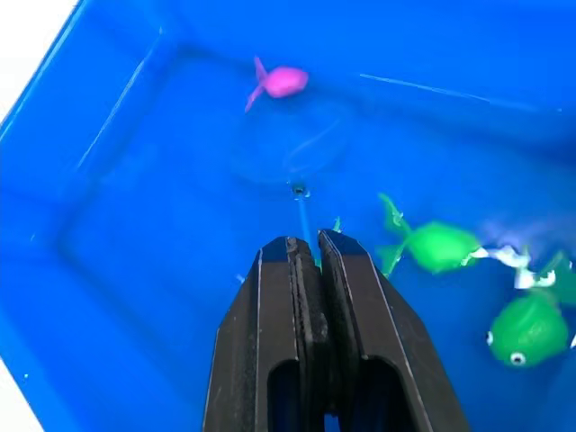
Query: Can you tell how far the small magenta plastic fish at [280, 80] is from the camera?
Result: 18.2 centimetres
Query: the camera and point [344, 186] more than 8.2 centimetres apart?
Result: yes
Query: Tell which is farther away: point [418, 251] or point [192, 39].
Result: point [192, 39]
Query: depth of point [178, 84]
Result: 22.6 centimetres
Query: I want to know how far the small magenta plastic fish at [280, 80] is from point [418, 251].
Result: 11.0 centimetres
